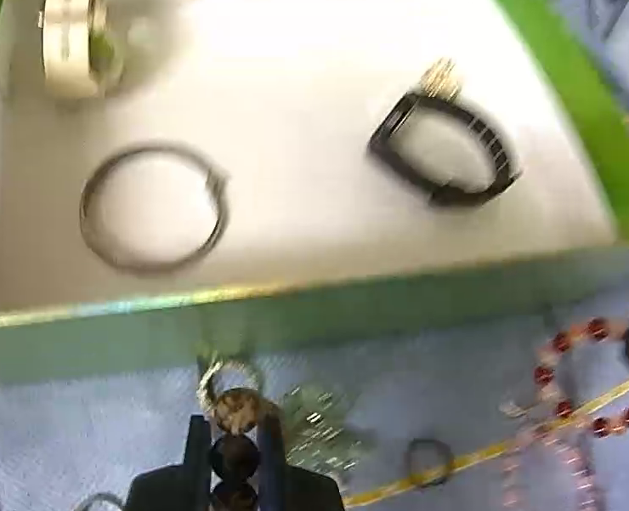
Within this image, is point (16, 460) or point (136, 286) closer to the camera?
point (16, 460)

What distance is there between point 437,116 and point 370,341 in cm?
13.0

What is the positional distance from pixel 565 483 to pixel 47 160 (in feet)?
0.873

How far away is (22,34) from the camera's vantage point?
0.219 meters

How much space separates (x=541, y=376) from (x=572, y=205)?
0.331ft

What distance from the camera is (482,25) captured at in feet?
0.935

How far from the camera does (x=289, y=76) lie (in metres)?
0.252

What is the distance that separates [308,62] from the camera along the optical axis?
259 millimetres

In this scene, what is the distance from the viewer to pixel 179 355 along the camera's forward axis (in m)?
0.163

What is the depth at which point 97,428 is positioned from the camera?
16.3cm

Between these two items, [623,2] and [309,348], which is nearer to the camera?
[309,348]

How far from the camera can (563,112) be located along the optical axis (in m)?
0.239

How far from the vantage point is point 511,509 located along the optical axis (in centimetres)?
18.5

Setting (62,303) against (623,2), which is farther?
(623,2)

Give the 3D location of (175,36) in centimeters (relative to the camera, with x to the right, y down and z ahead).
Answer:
(-6.8, -11.6, 24.8)

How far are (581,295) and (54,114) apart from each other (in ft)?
0.834

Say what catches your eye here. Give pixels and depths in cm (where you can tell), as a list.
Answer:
- black watch [446,148]: 25.4 cm
- small dark ring [427,461]
- pink bead bracelet [550,488]
- white bangle [71,23]
- thin metal bangle [151,207]
- brown bead bracelet [235,456]

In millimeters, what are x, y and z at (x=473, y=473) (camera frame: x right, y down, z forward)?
(66, 84, 189)
